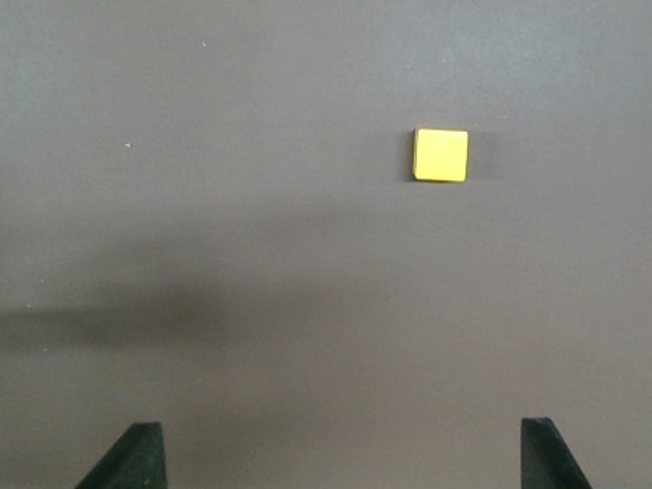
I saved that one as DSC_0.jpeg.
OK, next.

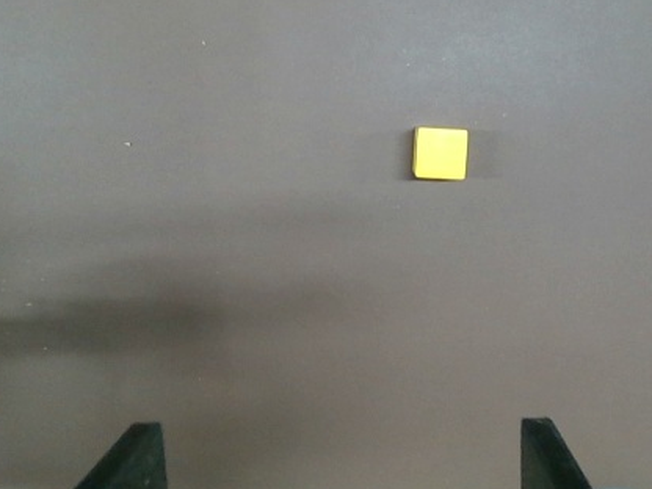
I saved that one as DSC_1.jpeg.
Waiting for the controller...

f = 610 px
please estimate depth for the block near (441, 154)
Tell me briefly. It's 60.3 cm away.
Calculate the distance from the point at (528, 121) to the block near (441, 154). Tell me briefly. Estimated: 11.0 cm.
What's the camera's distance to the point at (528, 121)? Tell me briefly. Estimated at 62.6 cm.
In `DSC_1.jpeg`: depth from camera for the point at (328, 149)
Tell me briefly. About 65.4 cm from the camera.
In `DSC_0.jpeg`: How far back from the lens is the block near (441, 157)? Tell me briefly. The depth is 60.3 cm.
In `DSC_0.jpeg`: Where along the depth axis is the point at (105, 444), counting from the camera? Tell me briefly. Maybe 75.0 cm.
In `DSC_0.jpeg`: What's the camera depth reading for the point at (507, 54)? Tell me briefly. Close to 61.4 cm.
